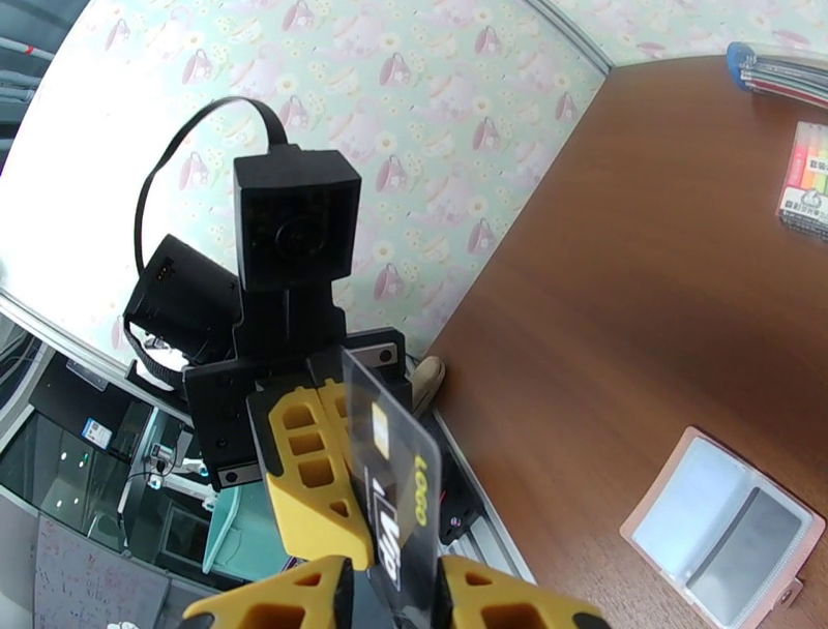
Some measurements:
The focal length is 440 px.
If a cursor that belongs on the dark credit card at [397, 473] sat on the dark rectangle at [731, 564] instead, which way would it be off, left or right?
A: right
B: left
A

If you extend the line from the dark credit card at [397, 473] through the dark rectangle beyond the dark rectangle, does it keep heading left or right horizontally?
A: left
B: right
B

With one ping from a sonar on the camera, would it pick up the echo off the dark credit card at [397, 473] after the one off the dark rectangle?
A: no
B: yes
A

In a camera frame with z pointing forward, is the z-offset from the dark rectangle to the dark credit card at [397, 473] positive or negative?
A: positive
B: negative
B

